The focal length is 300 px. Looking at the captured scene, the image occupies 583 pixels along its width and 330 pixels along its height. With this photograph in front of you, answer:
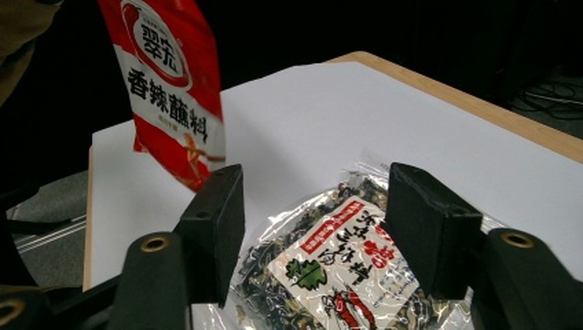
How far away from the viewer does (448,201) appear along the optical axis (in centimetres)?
7.5

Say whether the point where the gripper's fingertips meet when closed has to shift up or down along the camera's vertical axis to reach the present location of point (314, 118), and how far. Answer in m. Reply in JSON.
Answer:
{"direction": "up", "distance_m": 0.078}

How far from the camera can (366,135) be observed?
0.413 meters

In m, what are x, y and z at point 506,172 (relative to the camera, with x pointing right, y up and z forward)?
(0.238, -0.008, 0.327)

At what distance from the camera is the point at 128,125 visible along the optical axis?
1.680 feet

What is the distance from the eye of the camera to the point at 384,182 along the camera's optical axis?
324 millimetres

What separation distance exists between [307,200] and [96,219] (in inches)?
9.92

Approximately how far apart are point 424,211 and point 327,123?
0.378 m

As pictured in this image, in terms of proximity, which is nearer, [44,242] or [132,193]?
[132,193]

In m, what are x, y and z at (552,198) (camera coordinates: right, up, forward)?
(0.259, -0.033, 0.294)

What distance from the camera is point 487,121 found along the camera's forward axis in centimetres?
40.0

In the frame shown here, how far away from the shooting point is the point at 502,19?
4.124ft

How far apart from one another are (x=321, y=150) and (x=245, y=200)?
122mm

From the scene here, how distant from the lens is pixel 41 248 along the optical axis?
119.4 cm

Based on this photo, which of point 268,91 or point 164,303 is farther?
point 268,91

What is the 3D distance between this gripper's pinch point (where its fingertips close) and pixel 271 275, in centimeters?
16.6

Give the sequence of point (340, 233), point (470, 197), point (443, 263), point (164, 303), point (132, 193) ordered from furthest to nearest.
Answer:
point (132, 193) → point (470, 197) → point (340, 233) → point (443, 263) → point (164, 303)

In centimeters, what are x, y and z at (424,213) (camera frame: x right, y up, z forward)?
(3.5, -1.3, 7.9)

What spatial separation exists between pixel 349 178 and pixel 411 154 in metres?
0.091

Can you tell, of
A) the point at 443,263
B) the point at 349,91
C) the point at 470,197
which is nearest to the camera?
the point at 443,263

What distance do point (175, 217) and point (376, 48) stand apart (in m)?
1.322

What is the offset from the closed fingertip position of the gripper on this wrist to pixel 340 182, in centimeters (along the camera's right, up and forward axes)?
(4.8, -1.3, 23.3)

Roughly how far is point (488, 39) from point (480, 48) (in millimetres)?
49

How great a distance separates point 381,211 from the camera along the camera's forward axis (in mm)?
292

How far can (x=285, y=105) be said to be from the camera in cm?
50.5

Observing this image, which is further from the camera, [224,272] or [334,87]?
[334,87]

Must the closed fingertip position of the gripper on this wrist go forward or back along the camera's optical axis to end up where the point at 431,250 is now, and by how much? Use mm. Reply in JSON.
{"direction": "back", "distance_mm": 37}
